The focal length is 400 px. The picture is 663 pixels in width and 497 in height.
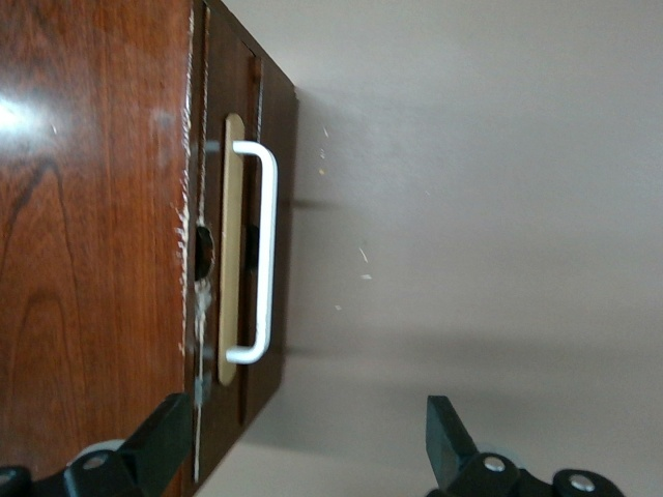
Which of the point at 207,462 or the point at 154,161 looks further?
the point at 207,462

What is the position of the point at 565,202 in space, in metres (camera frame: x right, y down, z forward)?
(0.232, -0.051, 0.401)

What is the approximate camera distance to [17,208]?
27.0 cm

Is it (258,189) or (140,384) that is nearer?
(140,384)

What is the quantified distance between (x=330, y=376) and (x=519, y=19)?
0.424 meters

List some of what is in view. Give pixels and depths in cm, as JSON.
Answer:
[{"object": "handle", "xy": [264, 250], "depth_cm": 29.2}]

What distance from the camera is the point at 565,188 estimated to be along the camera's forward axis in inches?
15.75

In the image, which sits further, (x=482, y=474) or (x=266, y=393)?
(x=266, y=393)

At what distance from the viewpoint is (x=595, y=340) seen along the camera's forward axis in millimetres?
407

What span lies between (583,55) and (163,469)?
1.555 feet

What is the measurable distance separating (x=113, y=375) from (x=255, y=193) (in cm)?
16.7

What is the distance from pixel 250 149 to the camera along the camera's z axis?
0.948ft

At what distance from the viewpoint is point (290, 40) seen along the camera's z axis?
1.430ft

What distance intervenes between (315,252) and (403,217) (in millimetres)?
104

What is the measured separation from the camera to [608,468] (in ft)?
1.364

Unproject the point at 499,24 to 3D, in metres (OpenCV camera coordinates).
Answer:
(0.165, -0.229, 0.398)

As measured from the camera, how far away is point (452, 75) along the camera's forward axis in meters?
0.410

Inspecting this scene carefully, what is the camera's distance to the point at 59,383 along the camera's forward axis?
0.905 ft
